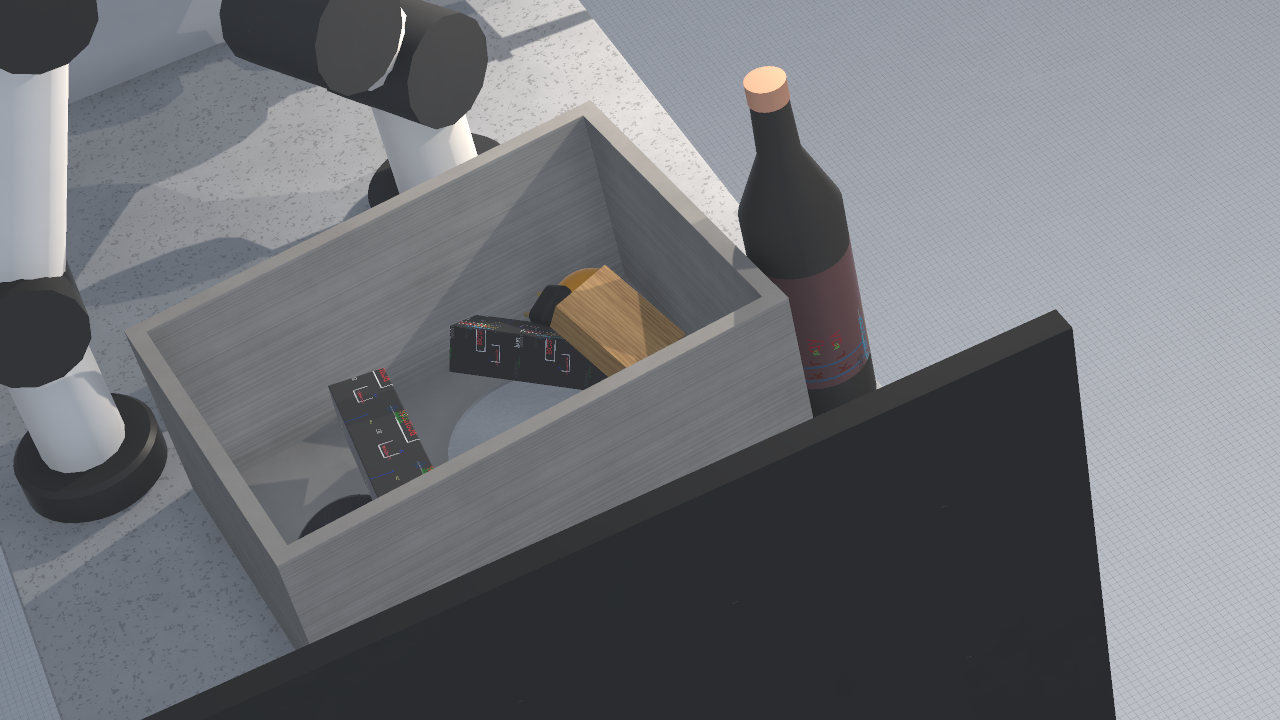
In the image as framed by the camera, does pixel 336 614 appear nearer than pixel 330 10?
Yes

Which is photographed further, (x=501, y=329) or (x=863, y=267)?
(x=863, y=267)

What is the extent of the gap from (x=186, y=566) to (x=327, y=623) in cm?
25.0

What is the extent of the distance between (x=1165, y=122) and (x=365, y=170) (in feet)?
5.057

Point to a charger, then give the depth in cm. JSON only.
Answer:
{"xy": [547, 304], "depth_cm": 203.2}

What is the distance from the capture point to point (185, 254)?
2.314m

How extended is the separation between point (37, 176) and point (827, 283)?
57.0cm

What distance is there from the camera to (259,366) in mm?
2045

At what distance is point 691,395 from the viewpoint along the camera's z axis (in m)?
1.873

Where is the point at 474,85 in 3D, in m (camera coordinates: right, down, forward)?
(-0.135, -0.224, 2.185)

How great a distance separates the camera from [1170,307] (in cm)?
330.4

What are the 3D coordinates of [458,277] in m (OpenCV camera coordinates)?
(-0.142, -0.065, 2.093)

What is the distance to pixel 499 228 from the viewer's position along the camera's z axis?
208.6 centimetres

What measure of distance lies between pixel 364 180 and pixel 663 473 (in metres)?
0.563

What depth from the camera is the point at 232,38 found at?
6.829 feet

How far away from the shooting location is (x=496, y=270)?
82.98 inches

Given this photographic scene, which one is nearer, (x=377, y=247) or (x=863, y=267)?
(x=377, y=247)

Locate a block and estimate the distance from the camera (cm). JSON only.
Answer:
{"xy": [612, 323], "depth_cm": 194.5}

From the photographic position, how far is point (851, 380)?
1987 millimetres
